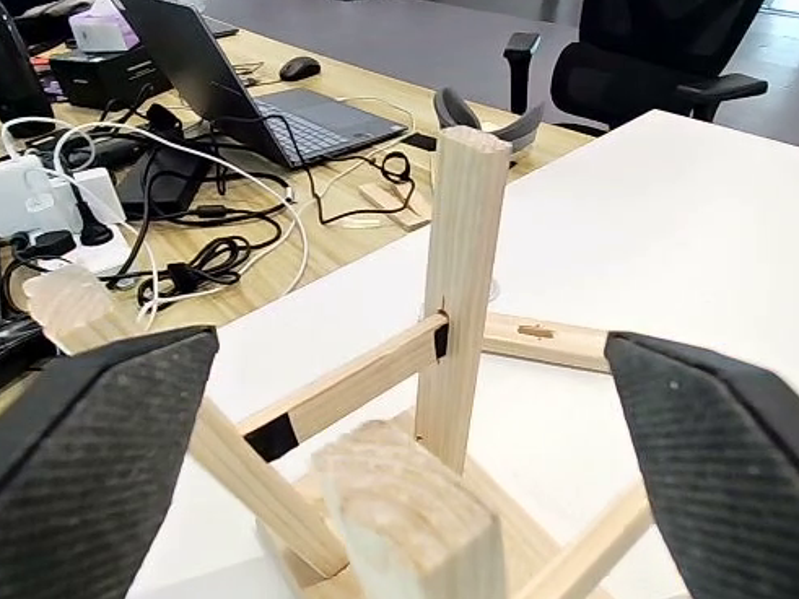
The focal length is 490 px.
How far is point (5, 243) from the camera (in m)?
0.595
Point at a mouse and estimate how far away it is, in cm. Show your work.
Pixel: (300, 70)
Opposite edges: (278, 72), (319, 64)
Span in the image = sqrt((319 - 278)^2 + (72 - 64)^2) = 42 px
Real span ≈ 9.8 cm
Depth = focal length * real span / span in the image = 490 * 9.8 / 42 = 114.3 cm
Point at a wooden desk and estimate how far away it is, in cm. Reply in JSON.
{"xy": [366, 80], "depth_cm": 108.7}
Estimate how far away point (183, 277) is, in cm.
53.3
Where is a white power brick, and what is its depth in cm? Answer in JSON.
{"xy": [12, 188], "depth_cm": 54.1}
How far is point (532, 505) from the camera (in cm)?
34.8
